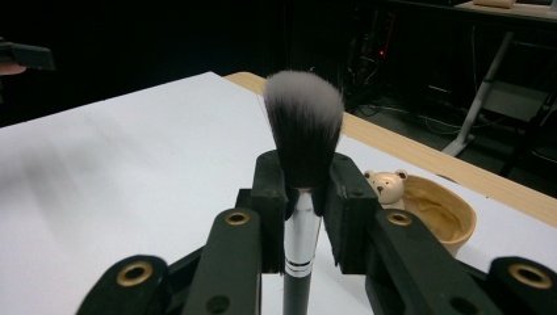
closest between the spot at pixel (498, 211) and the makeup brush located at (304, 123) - The makeup brush located at (304, 123).
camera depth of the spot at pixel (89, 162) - 39.5 cm.
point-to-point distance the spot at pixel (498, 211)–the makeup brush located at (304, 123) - 36.5 cm.
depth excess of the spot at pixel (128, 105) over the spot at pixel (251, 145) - 9.8 cm.
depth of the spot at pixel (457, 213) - 23.7 cm.
